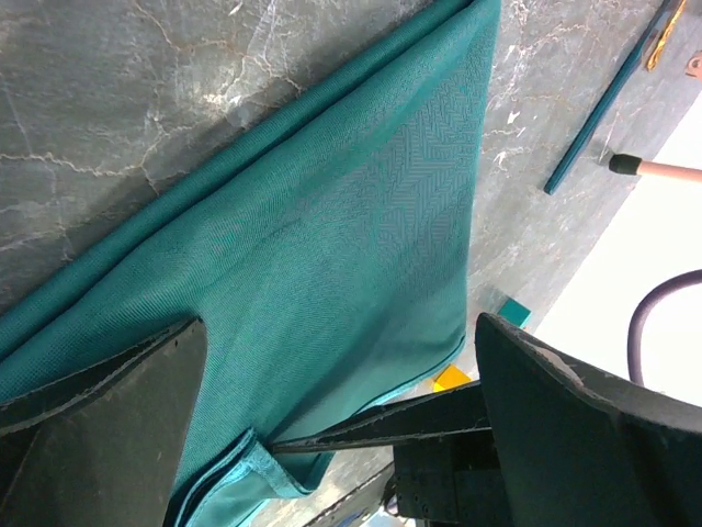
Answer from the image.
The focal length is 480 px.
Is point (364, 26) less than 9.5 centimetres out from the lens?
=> Nope
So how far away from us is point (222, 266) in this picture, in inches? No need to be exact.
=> Around 5 inches
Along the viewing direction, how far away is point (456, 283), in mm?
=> Around 295 millimetres
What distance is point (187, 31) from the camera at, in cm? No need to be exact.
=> Around 10 centimetres
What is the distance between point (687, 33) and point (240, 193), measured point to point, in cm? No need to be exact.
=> Around 48 centimetres
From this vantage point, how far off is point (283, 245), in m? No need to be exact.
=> Around 0.16 metres
